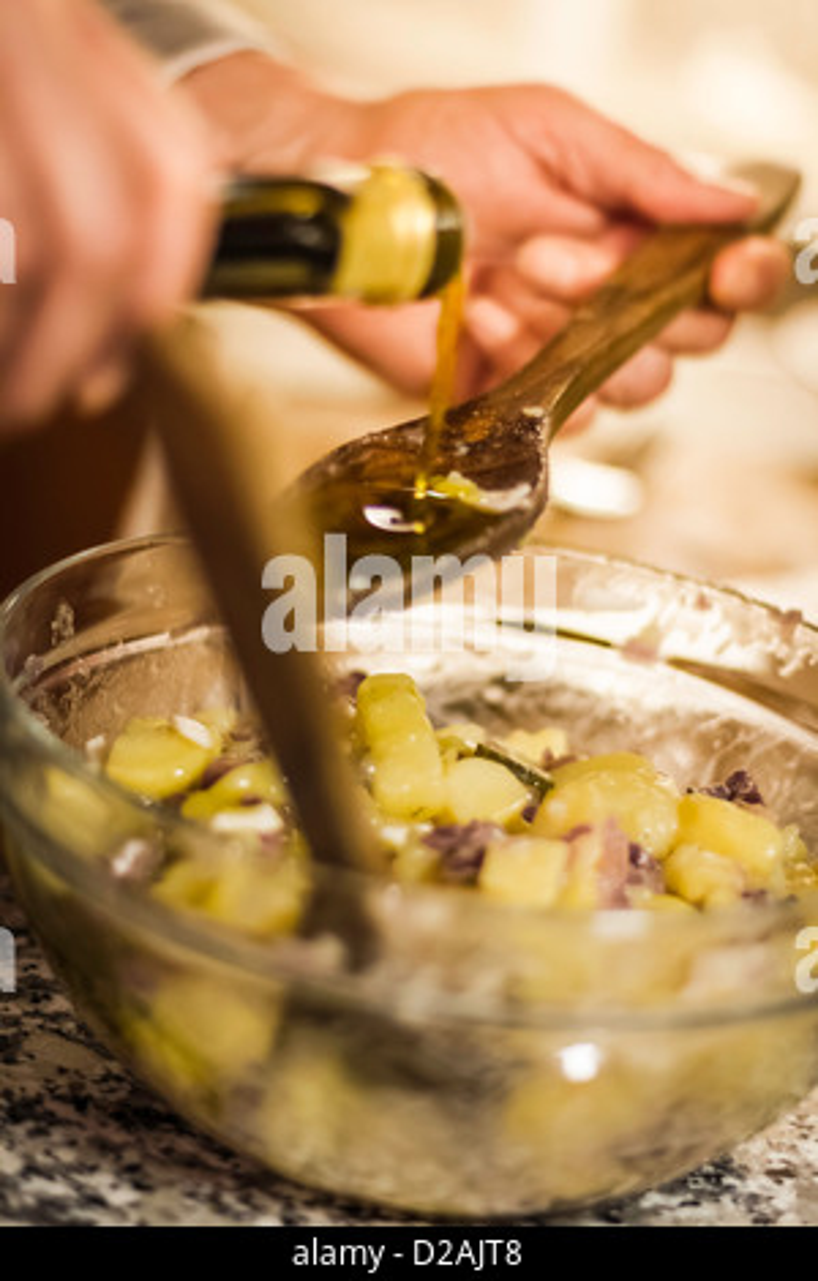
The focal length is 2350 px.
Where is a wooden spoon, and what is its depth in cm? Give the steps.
Location: (519, 410)
Edges: (339, 606), (797, 175)
Apparent size = √((797 - 339)² + (606 - 175)²) = 629 px
Actual size ≈ 21.9 cm
Distance = focal length × actual size / apparent size = 2350 × 21.9 / 629 = 81.8 cm
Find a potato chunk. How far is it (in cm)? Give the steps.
Location: (402, 748)
Edges: (380, 677), (421, 816)
Apparent size = √((421 - 380)² + (816 - 677)²) = 145 px
Actual size ≈ 4.6 cm
Distance = focal length × actual size / apparent size = 2350 × 4.6 / 145 = 74.6 cm
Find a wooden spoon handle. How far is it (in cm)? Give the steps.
Location: (235, 576)
Edges: (175, 325), (344, 865)
Apparent size = √((344 - 175)² + (865 - 325)²) = 566 px
Actual size ≈ 14.4 cm
Distance = focal length × actual size / apparent size = 2350 × 14.4 / 566 = 59.8 cm
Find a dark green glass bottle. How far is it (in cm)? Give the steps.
Location: (339, 238)
Edges: (216, 246), (462, 230)
Apparent size = √((462 - 216)² + (246 - 230)²) = 247 px
Actual size ≈ 7.3 cm
Distance = focal length × actual size / apparent size = 2350 × 7.3 / 247 = 69.5 cm
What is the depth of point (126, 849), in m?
0.635
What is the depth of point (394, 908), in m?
0.599
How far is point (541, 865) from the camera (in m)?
0.660
